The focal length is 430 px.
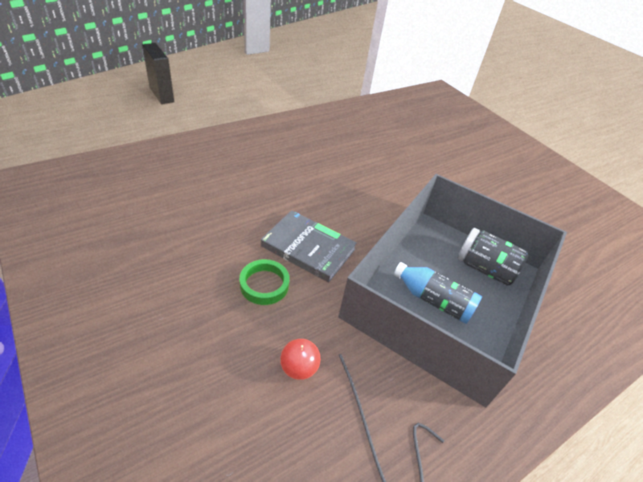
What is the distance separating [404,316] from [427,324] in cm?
4.0

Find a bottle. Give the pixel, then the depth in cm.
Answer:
[440,292], 83.6 cm

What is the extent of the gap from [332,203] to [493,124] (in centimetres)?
73.0

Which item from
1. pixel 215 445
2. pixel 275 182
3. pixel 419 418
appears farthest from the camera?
pixel 275 182

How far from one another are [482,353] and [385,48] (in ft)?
5.86

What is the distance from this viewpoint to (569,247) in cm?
105.8

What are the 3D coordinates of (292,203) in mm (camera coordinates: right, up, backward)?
(-69, 91, -1057)

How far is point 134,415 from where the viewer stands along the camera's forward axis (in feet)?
2.19

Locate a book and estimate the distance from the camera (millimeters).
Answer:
(309, 245), 932 millimeters

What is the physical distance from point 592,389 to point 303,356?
53.5 cm

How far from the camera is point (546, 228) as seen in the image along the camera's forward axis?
923 millimetres

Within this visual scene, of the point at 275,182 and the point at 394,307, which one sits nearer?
the point at 394,307

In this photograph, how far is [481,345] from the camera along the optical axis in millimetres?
824

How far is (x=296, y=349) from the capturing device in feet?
2.33

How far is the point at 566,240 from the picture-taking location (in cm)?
107.4

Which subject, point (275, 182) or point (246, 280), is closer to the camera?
point (246, 280)

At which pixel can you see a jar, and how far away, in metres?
(493,256), 0.900 metres

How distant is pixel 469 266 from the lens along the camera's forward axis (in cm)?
94.4

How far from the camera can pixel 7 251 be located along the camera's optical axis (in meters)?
0.86

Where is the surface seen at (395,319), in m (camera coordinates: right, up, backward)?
(0.126, -0.134, -0.743)
